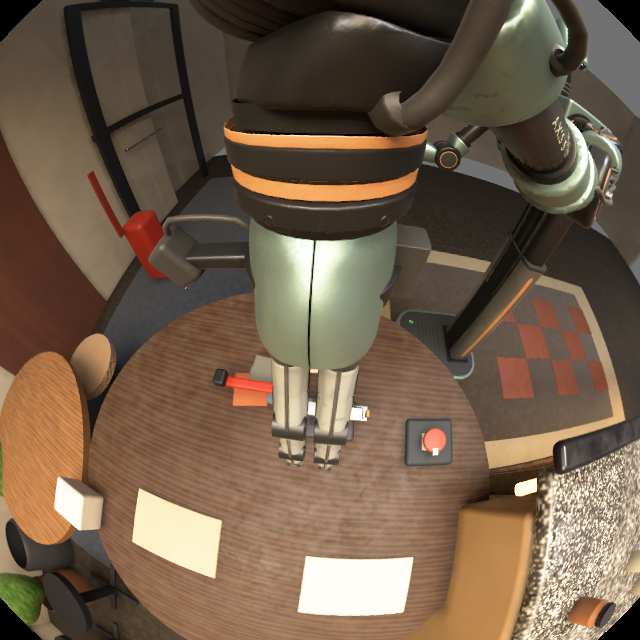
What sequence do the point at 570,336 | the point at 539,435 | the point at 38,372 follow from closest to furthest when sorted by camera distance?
the point at 38,372, the point at 539,435, the point at 570,336

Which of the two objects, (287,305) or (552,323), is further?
(552,323)

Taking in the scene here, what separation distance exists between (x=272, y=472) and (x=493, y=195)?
4322mm

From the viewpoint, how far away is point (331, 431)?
0.12 meters

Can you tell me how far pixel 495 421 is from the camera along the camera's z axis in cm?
125.9

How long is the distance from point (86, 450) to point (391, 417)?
102.5cm

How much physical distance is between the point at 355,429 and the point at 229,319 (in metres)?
0.50

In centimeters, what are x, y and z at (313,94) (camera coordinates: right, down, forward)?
(-0.1, -3.9, 3.2)

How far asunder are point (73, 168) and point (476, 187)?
4.82 meters

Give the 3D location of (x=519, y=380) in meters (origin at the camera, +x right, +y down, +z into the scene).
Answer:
(1.419, 0.430, 1.393)

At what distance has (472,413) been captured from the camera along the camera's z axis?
60.4cm

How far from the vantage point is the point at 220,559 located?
0.39 m

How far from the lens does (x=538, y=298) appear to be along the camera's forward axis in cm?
182.2

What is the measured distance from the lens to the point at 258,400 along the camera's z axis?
626 millimetres

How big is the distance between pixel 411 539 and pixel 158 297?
7.126ft

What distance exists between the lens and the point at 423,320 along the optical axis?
4.508 ft

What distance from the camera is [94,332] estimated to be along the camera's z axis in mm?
1599

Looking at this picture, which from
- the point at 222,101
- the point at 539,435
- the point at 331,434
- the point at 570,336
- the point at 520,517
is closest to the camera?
the point at 331,434

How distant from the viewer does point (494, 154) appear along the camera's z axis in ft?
11.72

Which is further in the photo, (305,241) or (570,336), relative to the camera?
(570,336)

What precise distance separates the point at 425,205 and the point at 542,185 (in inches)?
115.23

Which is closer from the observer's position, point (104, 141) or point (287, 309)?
point (287, 309)

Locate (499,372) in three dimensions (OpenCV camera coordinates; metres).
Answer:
(1.243, 0.364, 1.440)
